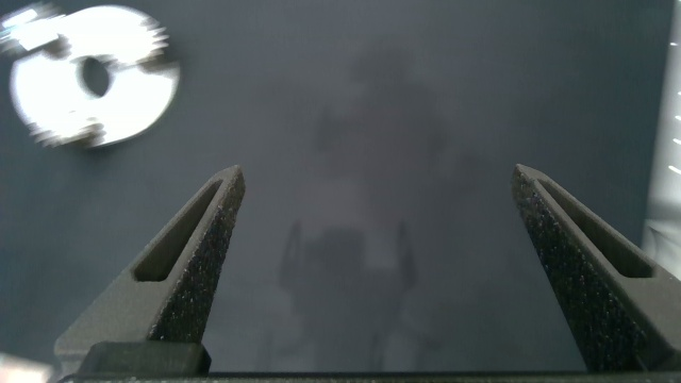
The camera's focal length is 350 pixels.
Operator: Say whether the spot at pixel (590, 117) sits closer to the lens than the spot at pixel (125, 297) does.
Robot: nope
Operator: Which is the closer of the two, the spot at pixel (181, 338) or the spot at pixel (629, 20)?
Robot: The closer one is the spot at pixel (181, 338).
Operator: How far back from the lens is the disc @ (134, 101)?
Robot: Depth: 341 millimetres.
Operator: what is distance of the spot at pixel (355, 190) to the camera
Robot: About 347 millimetres from the camera.
